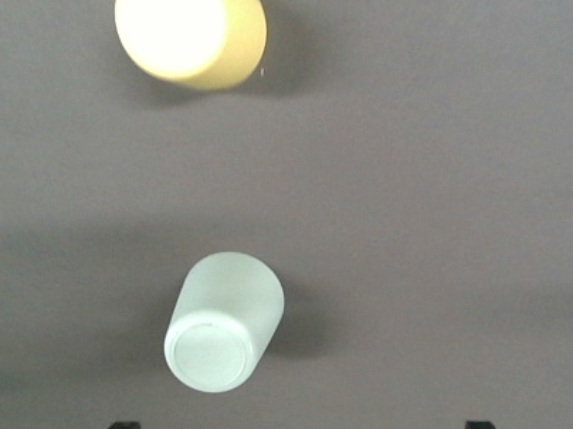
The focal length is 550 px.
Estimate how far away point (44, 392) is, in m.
0.433
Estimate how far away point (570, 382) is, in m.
0.436
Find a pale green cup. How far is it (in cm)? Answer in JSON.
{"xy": [223, 322], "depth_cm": 31.5}
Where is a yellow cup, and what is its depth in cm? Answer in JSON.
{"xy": [186, 24], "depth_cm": 27.1}
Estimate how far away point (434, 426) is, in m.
0.447
